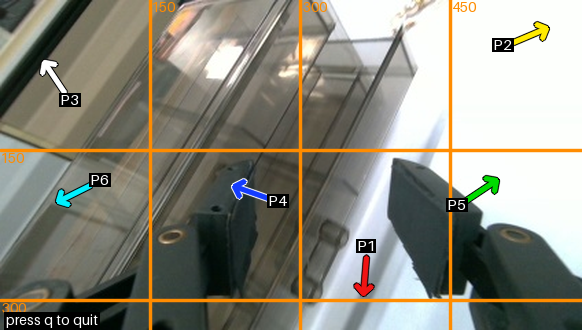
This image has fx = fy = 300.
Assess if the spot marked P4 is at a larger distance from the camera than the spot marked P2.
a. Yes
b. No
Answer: b
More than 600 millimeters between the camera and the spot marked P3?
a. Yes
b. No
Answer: a
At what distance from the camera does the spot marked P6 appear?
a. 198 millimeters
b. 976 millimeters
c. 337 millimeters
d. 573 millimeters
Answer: a
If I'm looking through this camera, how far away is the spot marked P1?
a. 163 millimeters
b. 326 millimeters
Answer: a
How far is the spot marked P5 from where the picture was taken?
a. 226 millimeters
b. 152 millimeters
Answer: b
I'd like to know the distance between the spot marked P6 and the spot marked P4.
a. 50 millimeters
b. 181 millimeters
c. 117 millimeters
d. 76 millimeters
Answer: b
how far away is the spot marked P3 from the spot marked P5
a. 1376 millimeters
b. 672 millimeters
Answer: a
